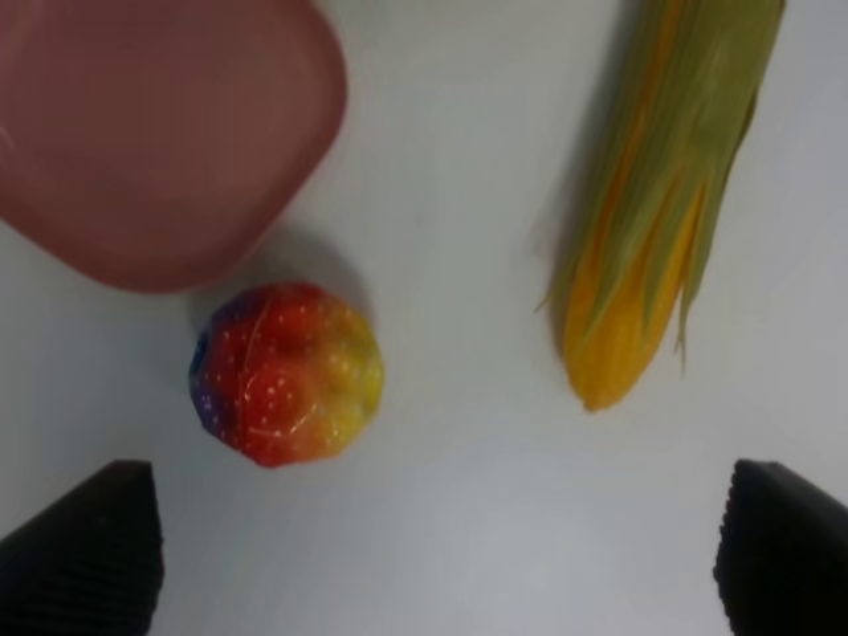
<question>Check the distance from my fingertips to the ball. No need to be exact.</question>
<answer>0.14 m</answer>
